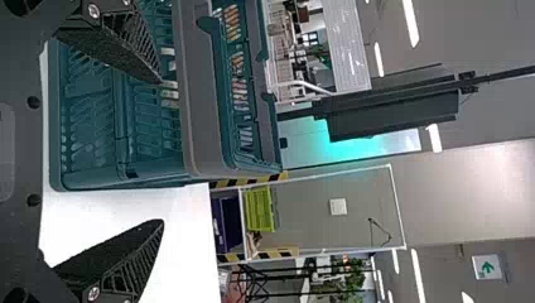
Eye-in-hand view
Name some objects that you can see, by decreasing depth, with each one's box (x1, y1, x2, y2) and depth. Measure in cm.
- green exit sign: [472, 254, 503, 280]; 278.8 cm
- teal plastic crate: [49, 0, 191, 191]; 35.0 cm

